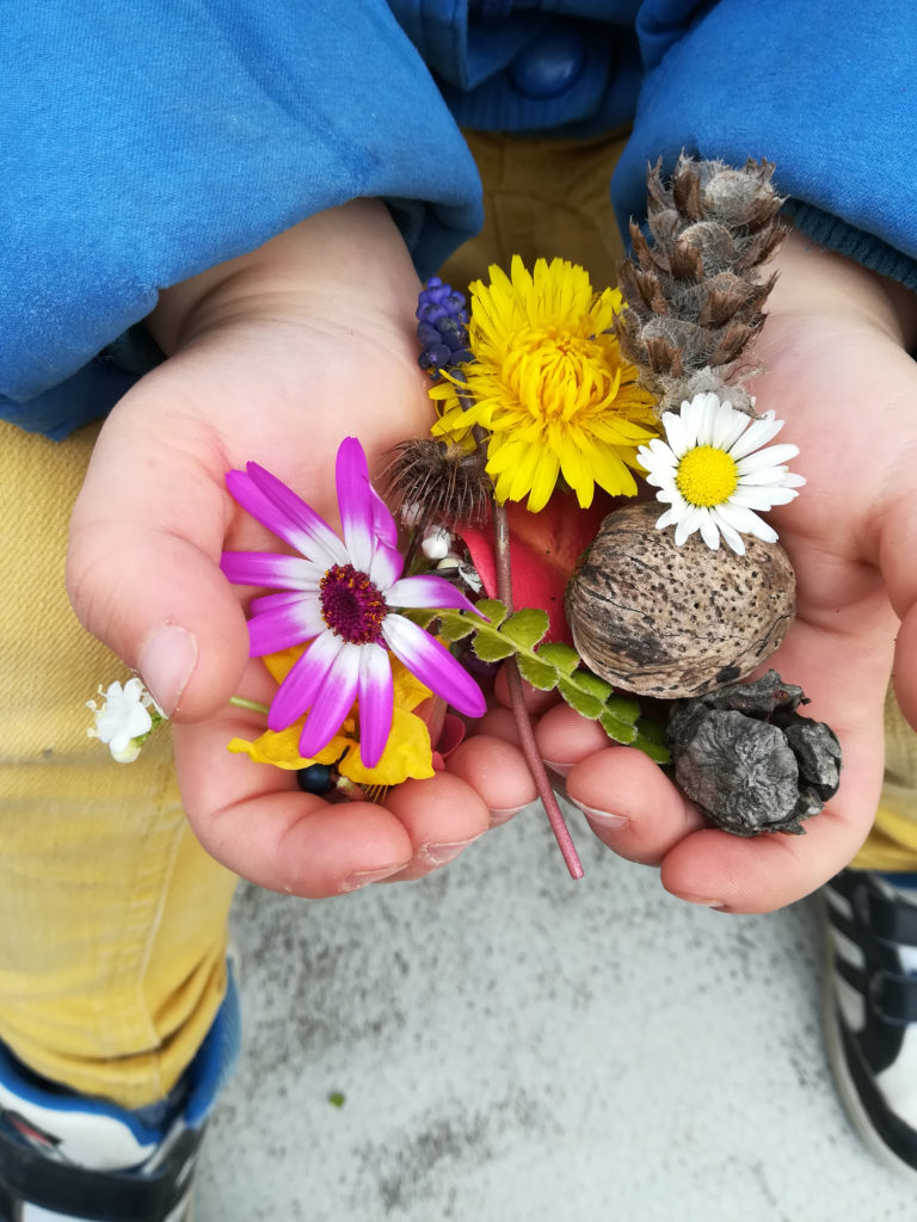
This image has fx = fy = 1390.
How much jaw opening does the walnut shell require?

Approx. 1.2 in

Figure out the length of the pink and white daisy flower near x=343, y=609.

Approx. 1.8 in

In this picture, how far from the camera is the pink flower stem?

Approx. 8.8 in

